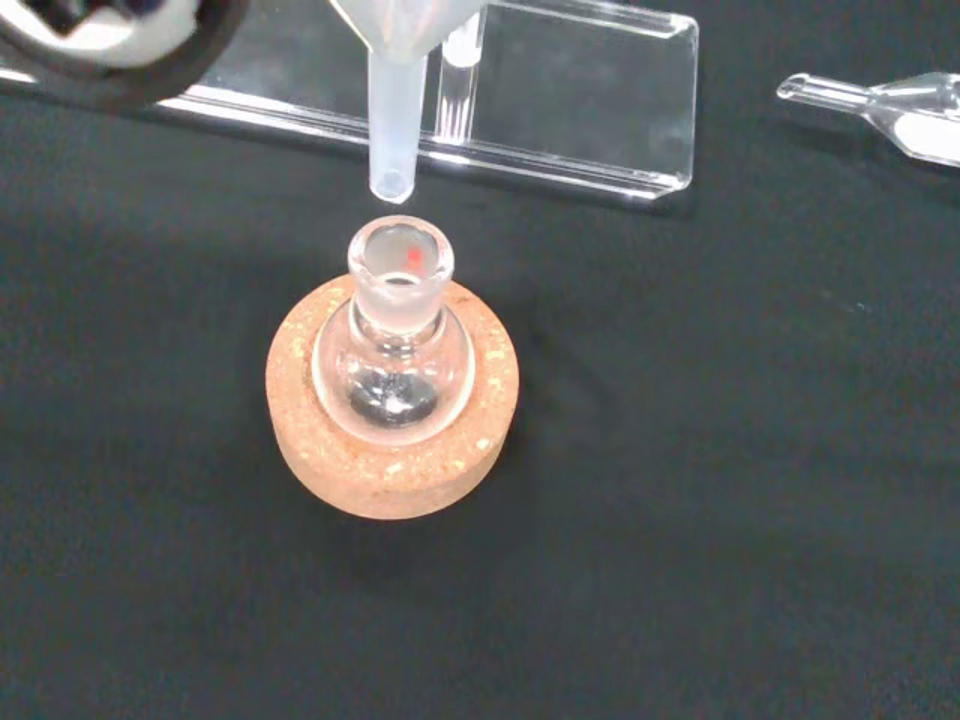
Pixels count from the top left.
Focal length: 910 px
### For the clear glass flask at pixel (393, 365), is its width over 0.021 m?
Yes.

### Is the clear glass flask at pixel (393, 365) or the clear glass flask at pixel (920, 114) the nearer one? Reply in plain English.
The clear glass flask at pixel (393, 365) is closer.

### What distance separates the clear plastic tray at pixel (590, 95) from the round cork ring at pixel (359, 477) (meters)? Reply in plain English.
Somewhere around 0.205 m.

